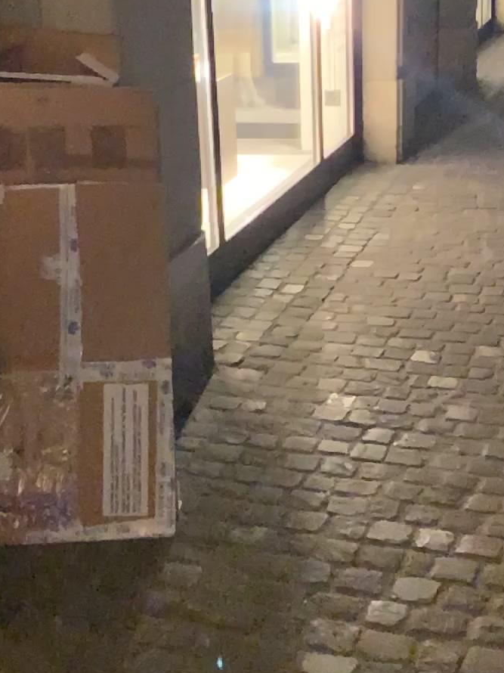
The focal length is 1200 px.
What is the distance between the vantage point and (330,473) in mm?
2996

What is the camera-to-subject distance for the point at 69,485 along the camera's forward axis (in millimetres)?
2715

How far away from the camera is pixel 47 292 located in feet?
8.89

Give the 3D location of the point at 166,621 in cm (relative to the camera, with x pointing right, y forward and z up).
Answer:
(-17, 241, -57)

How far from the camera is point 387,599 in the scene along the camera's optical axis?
2.46 metres

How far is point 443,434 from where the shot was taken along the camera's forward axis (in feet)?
10.5

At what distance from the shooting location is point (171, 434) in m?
3.16

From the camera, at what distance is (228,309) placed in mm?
4220

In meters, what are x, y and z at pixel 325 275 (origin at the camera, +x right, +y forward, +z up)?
(0.28, 4.55, 0.23)

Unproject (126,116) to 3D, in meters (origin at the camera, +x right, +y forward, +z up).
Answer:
(-0.29, 2.77, 0.51)

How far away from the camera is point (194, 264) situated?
3492 mm

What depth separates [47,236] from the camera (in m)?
2.71
